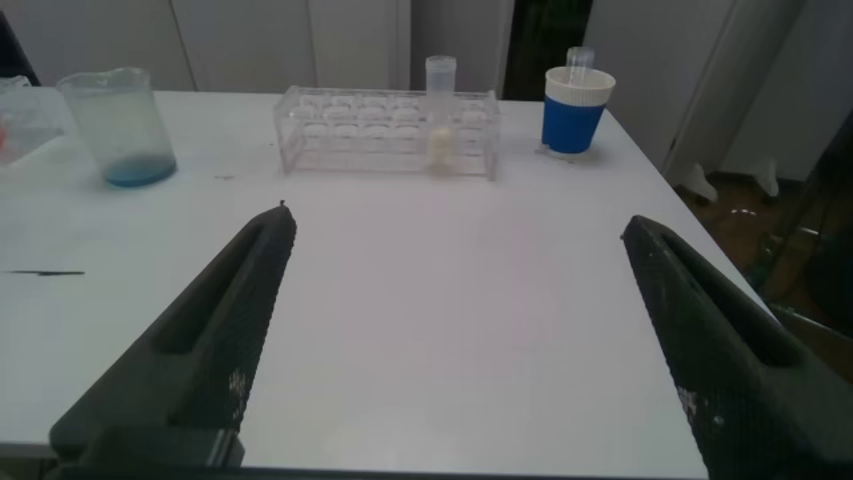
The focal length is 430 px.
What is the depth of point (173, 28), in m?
1.28
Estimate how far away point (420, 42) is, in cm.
129.3
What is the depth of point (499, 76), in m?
1.20
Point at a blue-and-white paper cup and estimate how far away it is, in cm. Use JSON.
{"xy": [576, 102], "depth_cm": 48.0}
